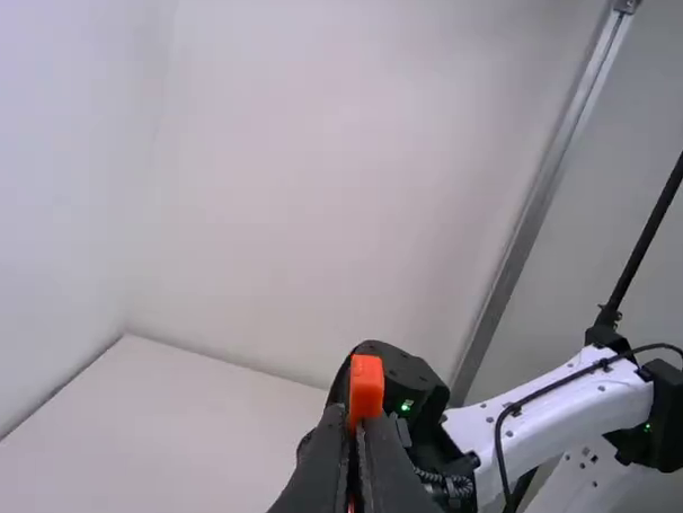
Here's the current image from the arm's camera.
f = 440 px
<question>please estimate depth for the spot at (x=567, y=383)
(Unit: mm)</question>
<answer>380</answer>
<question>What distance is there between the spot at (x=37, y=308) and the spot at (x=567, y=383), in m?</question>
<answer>0.751</answer>
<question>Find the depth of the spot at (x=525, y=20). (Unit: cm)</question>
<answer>81.8</answer>
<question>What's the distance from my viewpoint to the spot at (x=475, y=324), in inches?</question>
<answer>38.2</answer>
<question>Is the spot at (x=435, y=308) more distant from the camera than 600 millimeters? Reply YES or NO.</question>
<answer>YES</answer>
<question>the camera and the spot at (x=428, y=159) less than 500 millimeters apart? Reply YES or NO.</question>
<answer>NO</answer>
